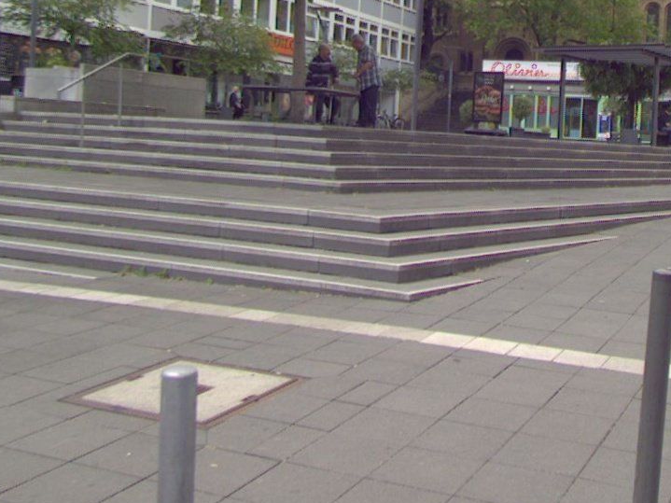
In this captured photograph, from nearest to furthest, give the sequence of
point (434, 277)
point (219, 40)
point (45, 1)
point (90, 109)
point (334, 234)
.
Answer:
point (434, 277) → point (334, 234) → point (90, 109) → point (45, 1) → point (219, 40)

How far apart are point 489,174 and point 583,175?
2.51 m

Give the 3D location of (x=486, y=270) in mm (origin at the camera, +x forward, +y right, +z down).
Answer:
(8352, 1375, 162)

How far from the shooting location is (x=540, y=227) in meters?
10.1

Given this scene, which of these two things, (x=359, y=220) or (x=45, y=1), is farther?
(x=45, y=1)

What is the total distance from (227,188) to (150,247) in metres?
1.81

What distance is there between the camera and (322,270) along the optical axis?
8054mm

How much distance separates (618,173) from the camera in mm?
17032

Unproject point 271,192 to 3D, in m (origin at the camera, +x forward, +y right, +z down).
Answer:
(10.22, -0.68, -0.62)

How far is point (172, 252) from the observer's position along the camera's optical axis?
347 inches

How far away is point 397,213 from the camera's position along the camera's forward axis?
8655 mm

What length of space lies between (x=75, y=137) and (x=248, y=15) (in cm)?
3178

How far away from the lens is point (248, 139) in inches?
494

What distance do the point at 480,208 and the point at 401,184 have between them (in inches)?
80.6

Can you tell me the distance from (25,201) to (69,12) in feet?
73.2

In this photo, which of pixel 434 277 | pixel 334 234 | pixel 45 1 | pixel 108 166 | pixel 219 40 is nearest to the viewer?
pixel 434 277

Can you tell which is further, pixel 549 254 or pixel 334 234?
pixel 549 254

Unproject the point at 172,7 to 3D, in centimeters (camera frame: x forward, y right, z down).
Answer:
(3917, -684, -989)

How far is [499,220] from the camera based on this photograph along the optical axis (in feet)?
32.6

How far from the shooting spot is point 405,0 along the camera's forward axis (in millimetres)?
61181

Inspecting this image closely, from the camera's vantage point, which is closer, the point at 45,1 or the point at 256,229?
the point at 256,229

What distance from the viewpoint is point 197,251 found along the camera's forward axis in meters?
8.73

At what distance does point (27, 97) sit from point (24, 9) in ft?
49.1
